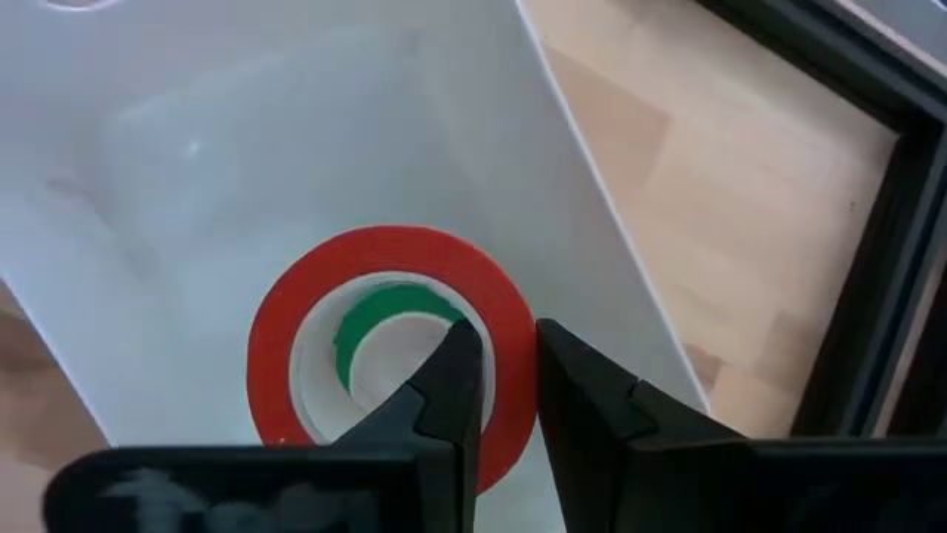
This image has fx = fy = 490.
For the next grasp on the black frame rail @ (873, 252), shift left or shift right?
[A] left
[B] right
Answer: [B] right
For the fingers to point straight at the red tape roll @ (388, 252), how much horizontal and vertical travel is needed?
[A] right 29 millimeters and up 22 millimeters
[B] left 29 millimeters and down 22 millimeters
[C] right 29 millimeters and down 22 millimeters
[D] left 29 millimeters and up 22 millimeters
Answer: [D] left 29 millimeters and up 22 millimeters
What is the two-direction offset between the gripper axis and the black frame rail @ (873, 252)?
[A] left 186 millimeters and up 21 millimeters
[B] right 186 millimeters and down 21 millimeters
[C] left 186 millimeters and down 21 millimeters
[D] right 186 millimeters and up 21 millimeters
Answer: [B] right 186 millimeters and down 21 millimeters
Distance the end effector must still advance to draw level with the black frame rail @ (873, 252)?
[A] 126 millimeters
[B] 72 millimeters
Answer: [A] 126 millimeters
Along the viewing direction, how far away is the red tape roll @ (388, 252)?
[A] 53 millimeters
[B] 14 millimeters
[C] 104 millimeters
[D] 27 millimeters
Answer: [C] 104 millimeters
